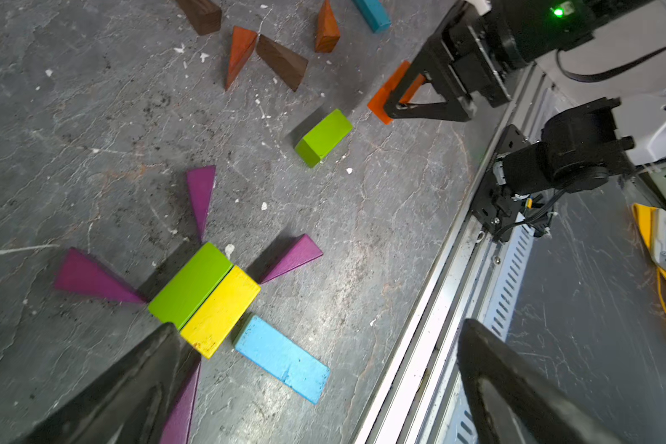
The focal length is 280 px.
Query: Along the approach vector, what's the offset from the TCP to the green rectangular brick located at (192, 285)? Tell me briefly.
Result: Still 3.8 inches.
Query: tool tip to the long flat light-blue bar, in tool frame
Tell me briefly.
Result: Roughly 1.2 inches left, 5.8 inches down and 3.5 inches forward.
Query: Along the gripper's pointing direction, how far is the fingertip plane from the yellow rectangular brick located at (221, 311)? Tell me briefly.
Result: Roughly 3.6 inches ahead of the tips.
Query: What's the lateral misalignment of the yellow rectangular brick located at (221, 311) relative to the jaws? Tell me briefly.
Result: Looks like 3.0 inches left.
